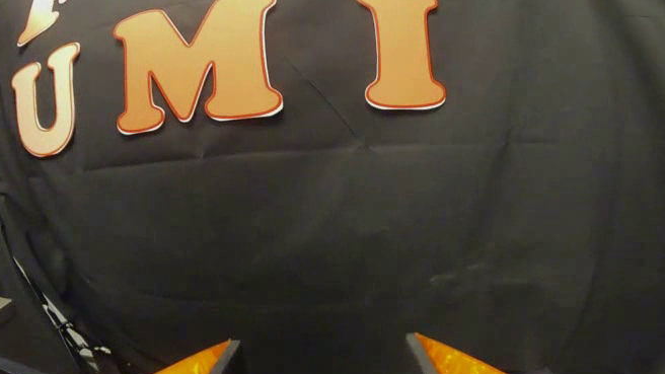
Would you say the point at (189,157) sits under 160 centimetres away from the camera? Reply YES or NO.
YES
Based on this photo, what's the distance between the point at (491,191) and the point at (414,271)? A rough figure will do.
27 centimetres
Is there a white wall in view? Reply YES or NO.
NO
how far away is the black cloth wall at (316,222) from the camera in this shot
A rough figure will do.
69 centimetres
